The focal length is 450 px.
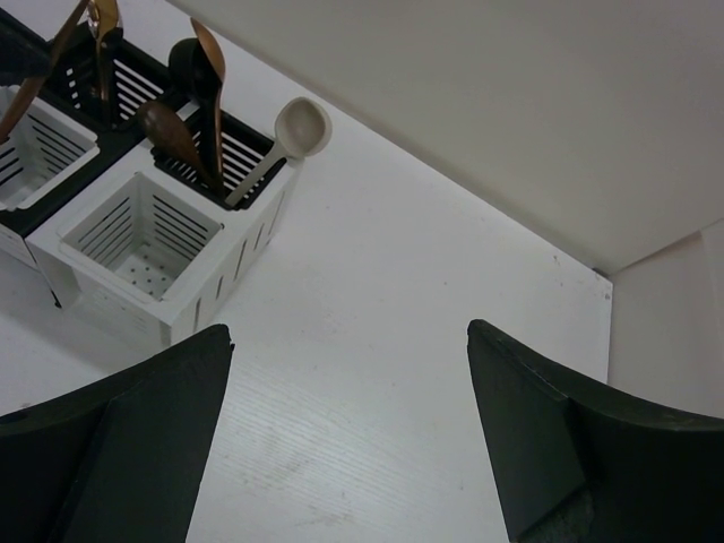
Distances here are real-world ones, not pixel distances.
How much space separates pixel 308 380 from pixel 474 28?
1.370 ft

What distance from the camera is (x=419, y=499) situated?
431mm

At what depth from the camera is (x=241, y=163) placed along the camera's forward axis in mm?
405

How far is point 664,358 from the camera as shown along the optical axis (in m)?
0.540

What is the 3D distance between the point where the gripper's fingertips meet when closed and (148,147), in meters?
0.274

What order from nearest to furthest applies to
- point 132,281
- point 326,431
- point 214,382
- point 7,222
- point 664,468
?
point 664,468, point 214,382, point 7,222, point 132,281, point 326,431

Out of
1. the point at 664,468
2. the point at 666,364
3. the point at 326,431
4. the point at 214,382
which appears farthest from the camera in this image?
the point at 666,364

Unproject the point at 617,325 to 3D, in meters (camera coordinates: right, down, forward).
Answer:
(0.366, 0.073, 0.642)

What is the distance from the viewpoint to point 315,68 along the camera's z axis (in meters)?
0.598

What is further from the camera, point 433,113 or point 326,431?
point 433,113

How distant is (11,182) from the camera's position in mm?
376

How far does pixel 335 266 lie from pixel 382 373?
0.131 metres

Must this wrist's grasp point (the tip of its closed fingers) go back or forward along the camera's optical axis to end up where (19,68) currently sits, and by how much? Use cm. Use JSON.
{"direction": "forward", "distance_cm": 9.6}

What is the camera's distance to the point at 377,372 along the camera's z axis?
1.550ft

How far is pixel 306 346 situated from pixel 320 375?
0.106 feet

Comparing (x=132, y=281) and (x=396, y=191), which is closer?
(x=132, y=281)

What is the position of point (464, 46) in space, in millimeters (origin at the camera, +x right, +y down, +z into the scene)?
(115, -260, 507)

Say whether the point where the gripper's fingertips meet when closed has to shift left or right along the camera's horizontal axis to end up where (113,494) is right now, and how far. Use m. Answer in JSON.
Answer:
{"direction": "left", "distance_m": 0.040}

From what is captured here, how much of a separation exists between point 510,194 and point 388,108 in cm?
21.5

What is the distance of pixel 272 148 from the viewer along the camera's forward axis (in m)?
0.380

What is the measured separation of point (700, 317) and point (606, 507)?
0.585m

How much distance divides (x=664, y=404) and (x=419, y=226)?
0.355m

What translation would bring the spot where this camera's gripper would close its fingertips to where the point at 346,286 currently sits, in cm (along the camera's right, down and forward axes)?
(-1.4, -0.6, 35.5)

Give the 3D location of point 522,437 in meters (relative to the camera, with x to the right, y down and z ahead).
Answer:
(0.035, 0.036, 0.099)

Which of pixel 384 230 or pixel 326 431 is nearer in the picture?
pixel 326 431

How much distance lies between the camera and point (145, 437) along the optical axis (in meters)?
0.091

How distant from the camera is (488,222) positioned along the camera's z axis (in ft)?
2.098
